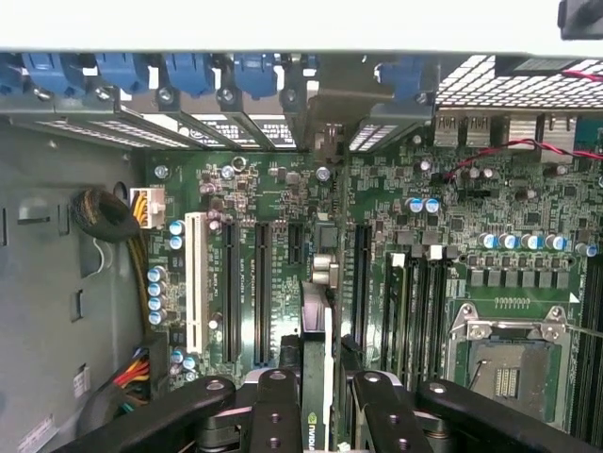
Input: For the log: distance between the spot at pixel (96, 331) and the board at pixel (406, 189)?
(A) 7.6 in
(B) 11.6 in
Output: A
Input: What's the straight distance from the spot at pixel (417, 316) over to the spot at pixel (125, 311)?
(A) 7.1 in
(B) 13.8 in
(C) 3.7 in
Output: A
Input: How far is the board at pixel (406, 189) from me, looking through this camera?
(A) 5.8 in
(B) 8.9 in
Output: B
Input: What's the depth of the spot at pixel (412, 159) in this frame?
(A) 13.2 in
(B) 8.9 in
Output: B
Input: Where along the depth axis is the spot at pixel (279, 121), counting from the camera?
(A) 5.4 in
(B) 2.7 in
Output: A
